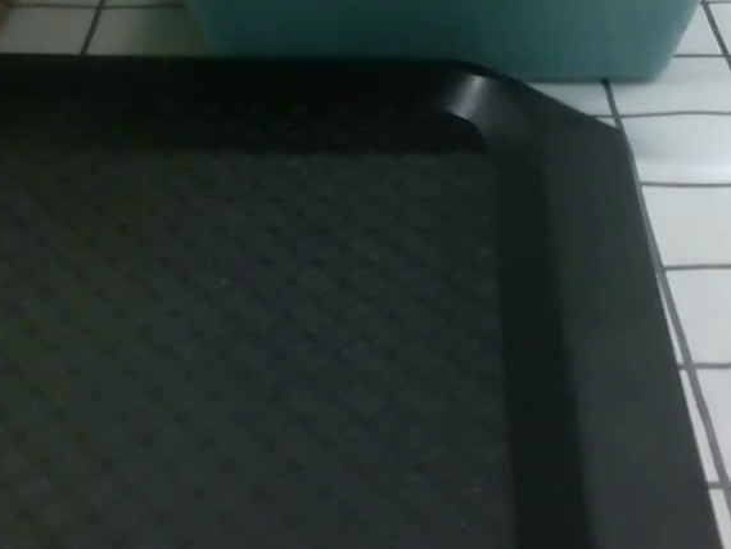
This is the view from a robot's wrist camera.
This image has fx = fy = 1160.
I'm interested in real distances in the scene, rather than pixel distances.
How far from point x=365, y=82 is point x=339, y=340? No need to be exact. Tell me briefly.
It's about 12 cm.
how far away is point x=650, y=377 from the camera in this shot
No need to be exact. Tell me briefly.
Estimated at 27 cm.
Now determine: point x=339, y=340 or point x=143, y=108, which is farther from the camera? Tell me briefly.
Point x=143, y=108, I'd say.
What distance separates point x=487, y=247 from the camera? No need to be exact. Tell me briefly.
It's 35 cm away.
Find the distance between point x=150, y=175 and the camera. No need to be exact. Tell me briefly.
It's roughly 38 cm from the lens.
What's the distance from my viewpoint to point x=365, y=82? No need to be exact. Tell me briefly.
Looks like 41 cm.
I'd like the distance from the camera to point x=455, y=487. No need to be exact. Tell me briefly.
The depth is 28 cm.
